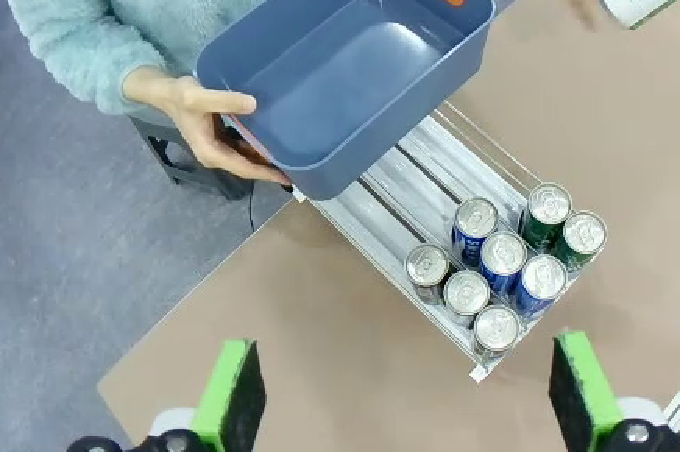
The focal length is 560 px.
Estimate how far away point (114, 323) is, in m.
1.65
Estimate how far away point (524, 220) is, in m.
0.69
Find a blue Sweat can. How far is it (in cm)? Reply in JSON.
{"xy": [504, 254], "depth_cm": 61.8}
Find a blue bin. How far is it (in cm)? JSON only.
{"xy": [348, 56], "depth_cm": 65.2}
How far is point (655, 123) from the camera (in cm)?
82.2
